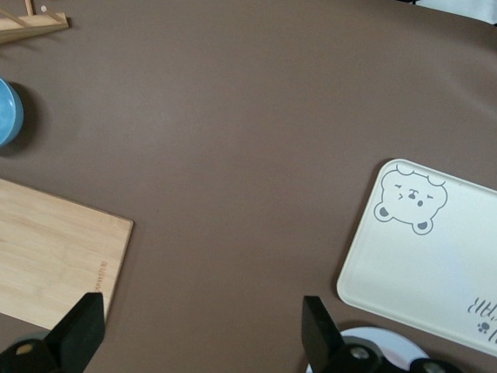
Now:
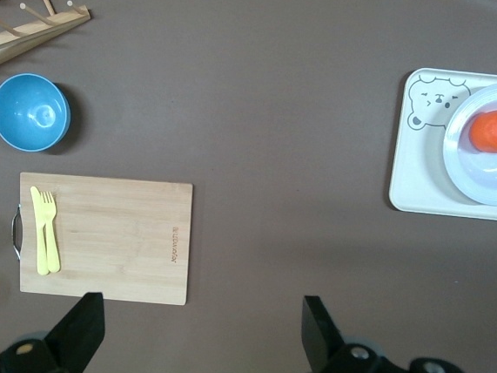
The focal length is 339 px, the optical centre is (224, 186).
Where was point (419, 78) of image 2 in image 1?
[395, 168]
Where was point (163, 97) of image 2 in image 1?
[123, 124]
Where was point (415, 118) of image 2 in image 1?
[383, 208]
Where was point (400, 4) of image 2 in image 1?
[392, 86]
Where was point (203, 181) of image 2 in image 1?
[144, 221]
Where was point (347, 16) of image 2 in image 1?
[334, 86]
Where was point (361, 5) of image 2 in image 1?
[351, 78]
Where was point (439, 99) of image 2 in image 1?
[412, 195]
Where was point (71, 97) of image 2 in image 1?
[31, 102]
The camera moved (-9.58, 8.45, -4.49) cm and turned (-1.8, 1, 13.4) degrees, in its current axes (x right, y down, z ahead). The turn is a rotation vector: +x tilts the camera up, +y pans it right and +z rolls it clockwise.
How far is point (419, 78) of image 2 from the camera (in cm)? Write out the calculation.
Match in image 1: (395, 168)
Lens distortion: small
With the camera's turn undone = (395, 168) rotated by (1.8, -1, -13.4) degrees = (378, 119)
Disparity in x = 378 - 419 = -41 px
Pixels from centre = 378 - 224 = 154 px
Depth = (focal length * move right - pixels from centre * move ahead) / disparity = (339 * (-9.58) - 154 * (-4.49)) / (-41) = (-3247.62 - (-691.46)) / (-41) = -2556.16 / (-41) = 62.3 cm
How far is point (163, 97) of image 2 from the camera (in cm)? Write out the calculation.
Match in image 1: (123, 124)
Lens distortion: small
With the camera's turn undone = (123, 124) rotated by (1.8, -1, -13.4) degrees = (103, 139)
Disparity in x = 103 - 163 = -60 px
Pixels from centre = 103 - 224 = -121 px
Depth = (focal length * move right - pixels from centre * move ahead) / disparity = (339 * (-9.58) - (-121) * (-4.49)) / (-60) = (-3247.62 - 543.29) / (-60) = -3790.91 / (-60) = 63.2 cm
